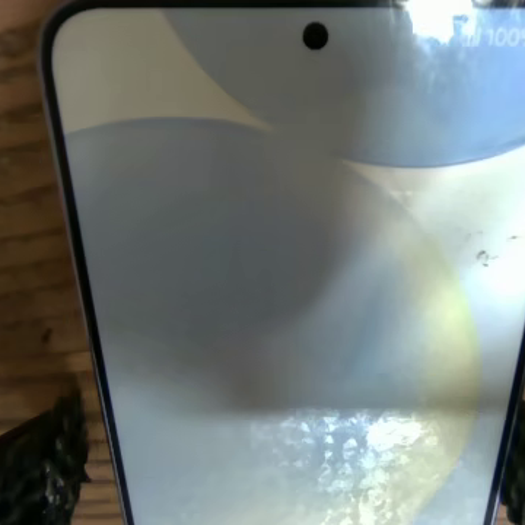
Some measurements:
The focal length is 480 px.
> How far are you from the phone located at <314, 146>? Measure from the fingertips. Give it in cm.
Around 5.7 centimetres
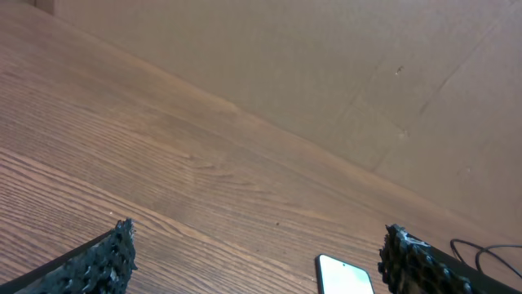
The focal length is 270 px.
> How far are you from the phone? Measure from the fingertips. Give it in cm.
Around 27.7 centimetres
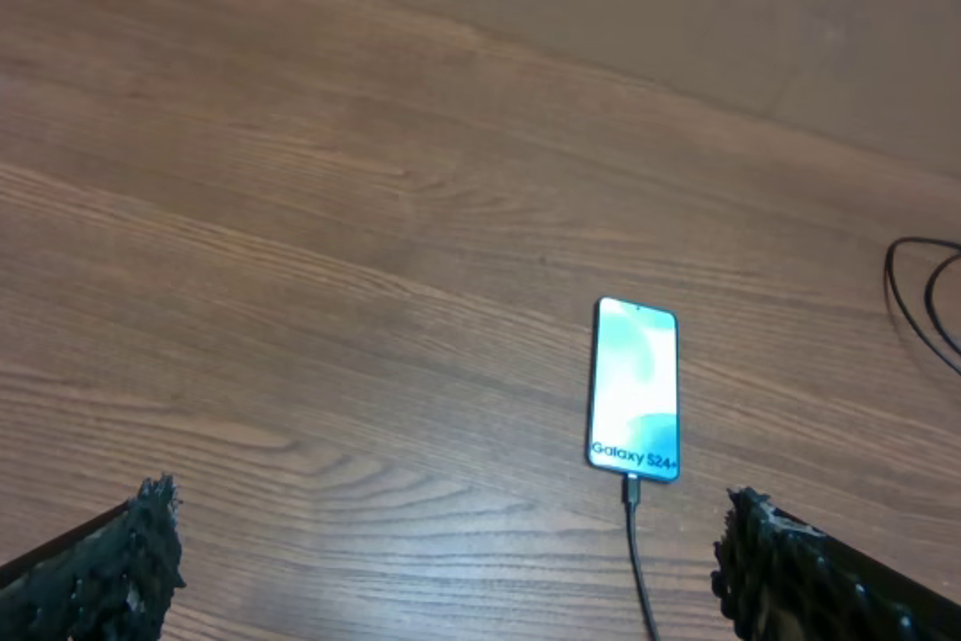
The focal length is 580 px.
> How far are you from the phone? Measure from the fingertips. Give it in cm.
Around 41.1 centimetres
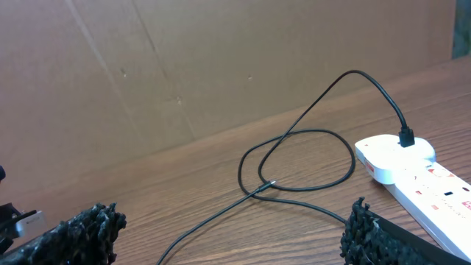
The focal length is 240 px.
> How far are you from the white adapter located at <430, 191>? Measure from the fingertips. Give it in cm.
Around 26.1 centimetres
